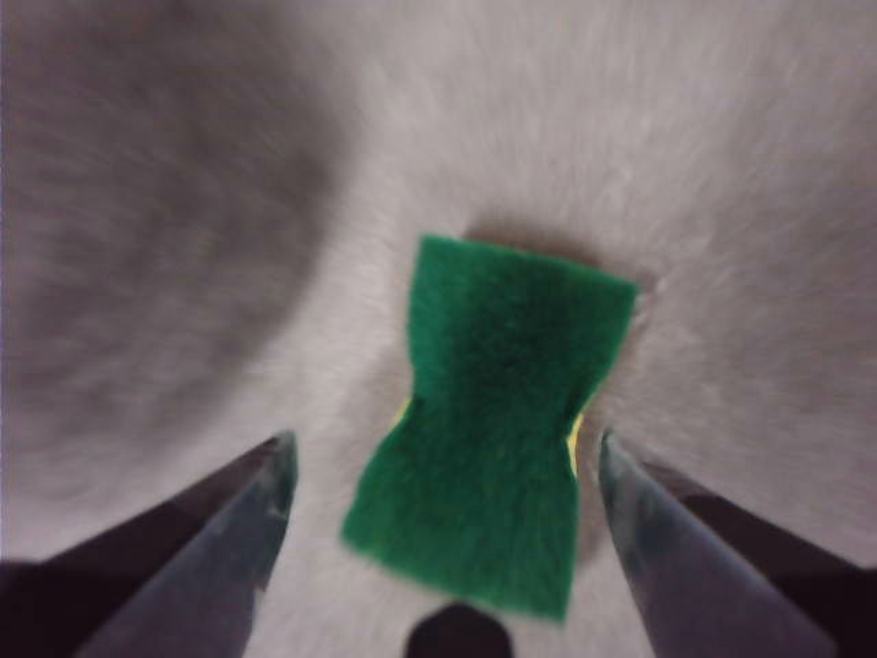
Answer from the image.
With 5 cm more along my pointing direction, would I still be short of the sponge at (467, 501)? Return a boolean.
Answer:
False
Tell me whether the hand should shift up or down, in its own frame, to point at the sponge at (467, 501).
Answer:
Down
